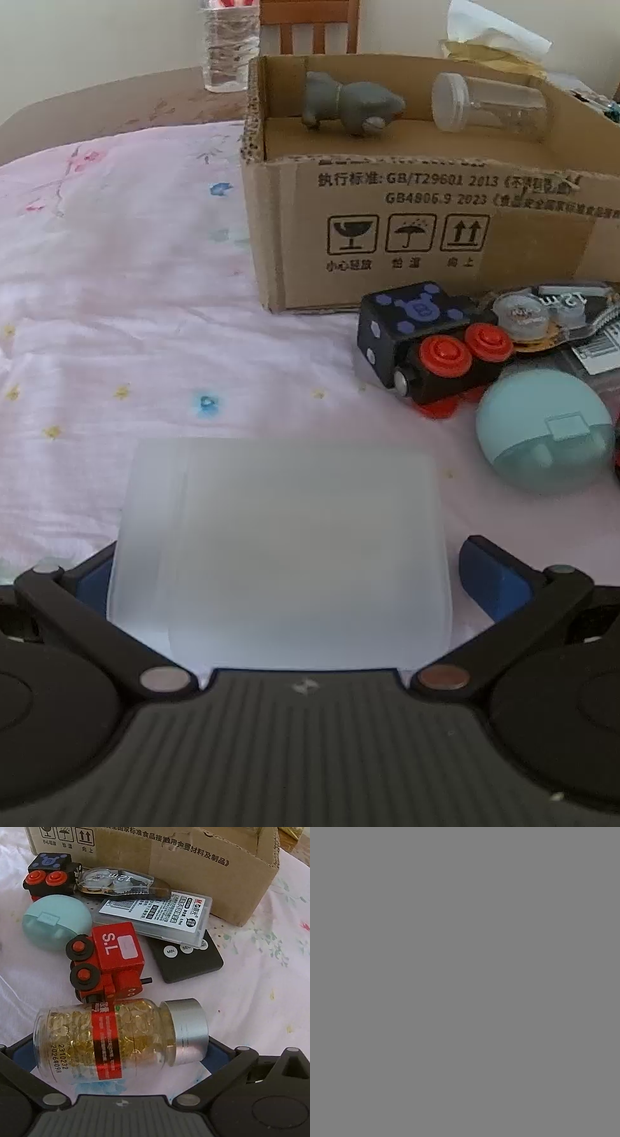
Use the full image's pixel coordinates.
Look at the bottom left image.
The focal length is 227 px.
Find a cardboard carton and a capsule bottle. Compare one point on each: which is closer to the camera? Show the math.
Cardboard carton: pixel (160, 848), depth ≈ 15.6 cm
Capsule bottle: pixel (111, 1043), depth ≈ 10.2 cm
Compare the depths: 10.2 < 15.6
Closer to the camera: capsule bottle
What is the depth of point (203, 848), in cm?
13.6
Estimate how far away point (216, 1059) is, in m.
0.10
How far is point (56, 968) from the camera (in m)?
0.17
